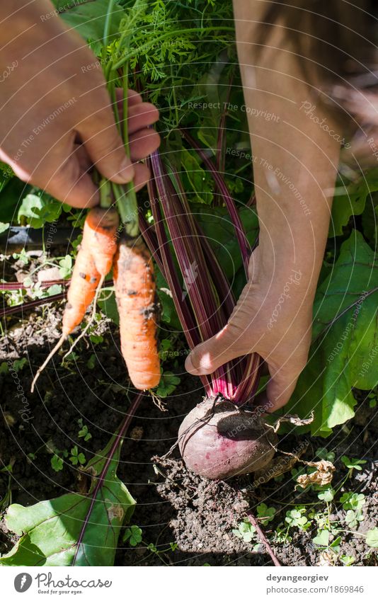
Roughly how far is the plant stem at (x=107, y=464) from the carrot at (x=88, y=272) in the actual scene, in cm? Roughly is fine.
~17 cm
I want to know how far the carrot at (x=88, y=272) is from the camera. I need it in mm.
~536 mm
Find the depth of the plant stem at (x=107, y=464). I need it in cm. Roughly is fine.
~62 cm
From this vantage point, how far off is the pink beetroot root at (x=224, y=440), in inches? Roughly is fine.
~23 in
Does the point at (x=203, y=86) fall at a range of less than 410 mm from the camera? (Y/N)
N
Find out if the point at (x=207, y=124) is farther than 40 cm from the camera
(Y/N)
Y
